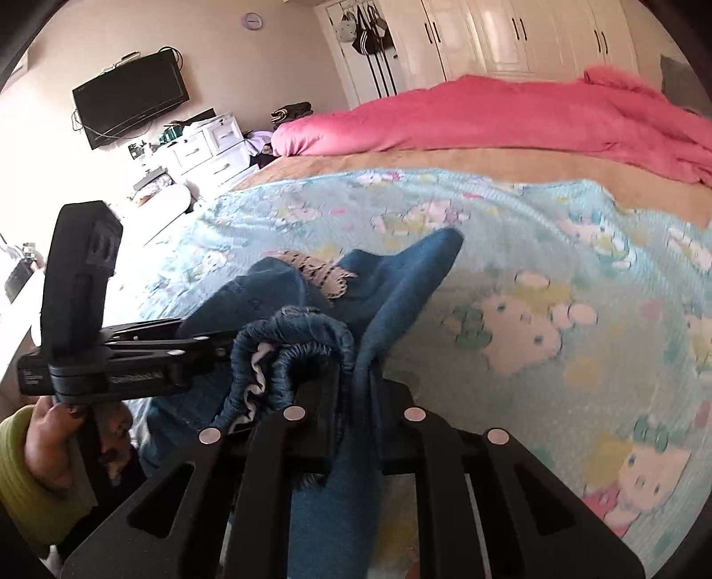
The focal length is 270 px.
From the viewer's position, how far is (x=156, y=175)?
3.742 ft

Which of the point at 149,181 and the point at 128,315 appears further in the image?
the point at 149,181

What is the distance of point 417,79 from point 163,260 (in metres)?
2.607

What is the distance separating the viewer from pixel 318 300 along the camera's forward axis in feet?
0.576

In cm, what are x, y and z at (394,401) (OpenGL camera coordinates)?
(1.4, -3.7, -8.8)

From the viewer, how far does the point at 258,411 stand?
0.114 m

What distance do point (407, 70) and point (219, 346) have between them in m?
2.815

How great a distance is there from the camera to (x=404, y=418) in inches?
2.99

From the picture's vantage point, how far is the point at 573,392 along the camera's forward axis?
0.429ft

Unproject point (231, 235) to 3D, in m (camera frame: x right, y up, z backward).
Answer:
(-0.237, 0.113, -0.486)

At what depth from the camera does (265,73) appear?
69.94 inches

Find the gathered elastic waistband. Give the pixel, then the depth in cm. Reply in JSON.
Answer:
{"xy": [289, 352], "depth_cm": 12.4}

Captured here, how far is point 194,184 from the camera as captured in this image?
1298 millimetres

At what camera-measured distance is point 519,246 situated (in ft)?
0.827

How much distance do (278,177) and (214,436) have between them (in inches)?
30.69

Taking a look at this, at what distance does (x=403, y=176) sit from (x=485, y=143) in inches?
10.27

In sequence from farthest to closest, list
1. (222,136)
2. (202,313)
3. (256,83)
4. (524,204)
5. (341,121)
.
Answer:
1. (256,83)
2. (222,136)
3. (341,121)
4. (524,204)
5. (202,313)

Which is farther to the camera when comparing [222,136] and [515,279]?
[222,136]
